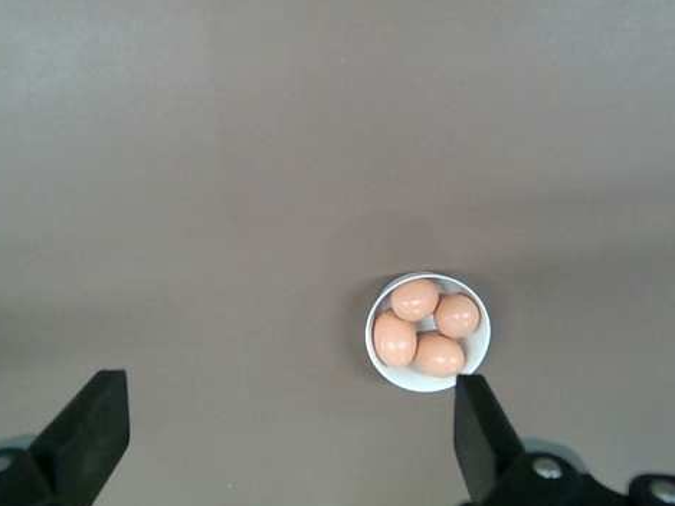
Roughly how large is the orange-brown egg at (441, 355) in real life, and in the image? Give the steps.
Real size ≈ 4.5 cm
Opposite edges: (418, 350), (464, 360)
Apparent size = √((464 - 418)² + (360 - 350)²) = 47 px
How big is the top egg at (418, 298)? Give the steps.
Real size ≈ 4.6 cm
Opposite edges: (395, 310), (437, 289)
Apparent size = √((437 - 395)² + (310 - 289)²) = 47 px
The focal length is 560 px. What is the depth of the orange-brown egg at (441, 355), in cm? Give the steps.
Depth = focal length × real size / apparent size = 560 × 4.5 / 47 = 53.6 cm
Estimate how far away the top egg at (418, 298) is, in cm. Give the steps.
Depth = focal length × real size / apparent size = 560 × 4.6 / 47 = 54.8 cm
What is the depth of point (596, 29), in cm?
52.8
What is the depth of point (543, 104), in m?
0.539
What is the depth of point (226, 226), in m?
0.558
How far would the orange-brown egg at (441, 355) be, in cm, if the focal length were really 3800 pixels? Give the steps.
Depth = focal length × real size / apparent size = 3800 × 4.5 / 47 = 363.8 cm
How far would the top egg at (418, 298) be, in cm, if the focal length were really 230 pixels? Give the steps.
Depth = focal length × real size / apparent size = 230 × 4.6 / 47 = 22.5 cm
